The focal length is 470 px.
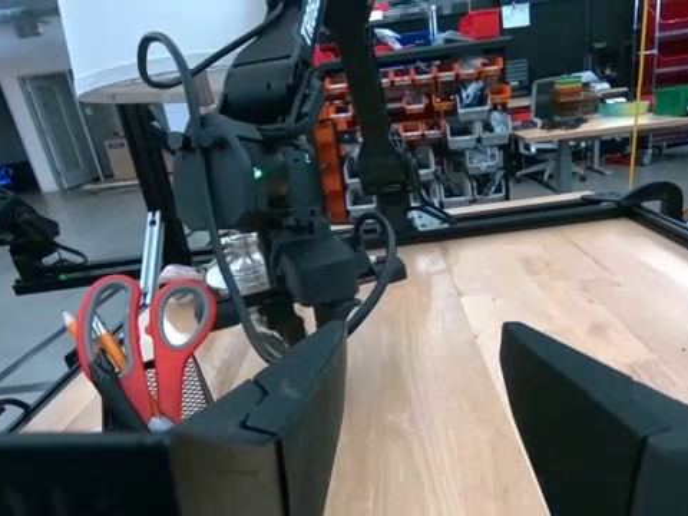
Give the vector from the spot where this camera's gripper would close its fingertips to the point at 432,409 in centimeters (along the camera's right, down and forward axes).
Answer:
(5.0, 9.9, 25.0)

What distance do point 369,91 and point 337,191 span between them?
6.267 ft

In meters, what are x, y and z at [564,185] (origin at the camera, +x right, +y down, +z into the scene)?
(1.205, -0.397, 2.456)

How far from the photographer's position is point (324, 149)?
95.23 inches

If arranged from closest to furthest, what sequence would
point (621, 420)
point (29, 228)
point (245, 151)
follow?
point (621, 420) < point (245, 151) < point (29, 228)

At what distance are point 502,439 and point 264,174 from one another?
0.25m

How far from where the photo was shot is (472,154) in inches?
85.98

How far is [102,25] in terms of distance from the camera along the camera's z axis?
1.436ft

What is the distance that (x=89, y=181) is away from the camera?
5.58 metres

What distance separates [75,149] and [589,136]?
536.3 cm

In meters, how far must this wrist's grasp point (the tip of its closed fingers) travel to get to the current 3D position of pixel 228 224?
0.23

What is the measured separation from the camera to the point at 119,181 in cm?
550.7

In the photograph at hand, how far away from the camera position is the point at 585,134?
212.4 cm

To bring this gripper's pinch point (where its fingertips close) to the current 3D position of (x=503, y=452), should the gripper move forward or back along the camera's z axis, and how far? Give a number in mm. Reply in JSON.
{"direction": "forward", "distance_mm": 197}

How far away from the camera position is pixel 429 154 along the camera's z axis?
221.1 cm

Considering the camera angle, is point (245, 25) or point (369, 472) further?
point (245, 25)

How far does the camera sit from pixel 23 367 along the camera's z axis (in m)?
2.49

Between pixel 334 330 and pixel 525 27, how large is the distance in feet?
13.05

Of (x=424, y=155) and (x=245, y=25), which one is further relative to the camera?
(x=424, y=155)

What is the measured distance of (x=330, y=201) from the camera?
8.429 ft

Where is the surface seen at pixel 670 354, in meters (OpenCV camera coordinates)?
(0.272, 0.081, 0.365)

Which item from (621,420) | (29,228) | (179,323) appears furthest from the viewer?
(29,228)

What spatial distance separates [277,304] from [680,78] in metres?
4.22

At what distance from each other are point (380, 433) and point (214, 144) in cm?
23.7

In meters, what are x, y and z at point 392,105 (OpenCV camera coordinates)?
(0.229, -0.718, 2.178)

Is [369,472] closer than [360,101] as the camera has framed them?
Yes

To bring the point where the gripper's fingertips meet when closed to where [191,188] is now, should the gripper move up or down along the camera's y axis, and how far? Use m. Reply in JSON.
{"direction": "up", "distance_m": 0.065}
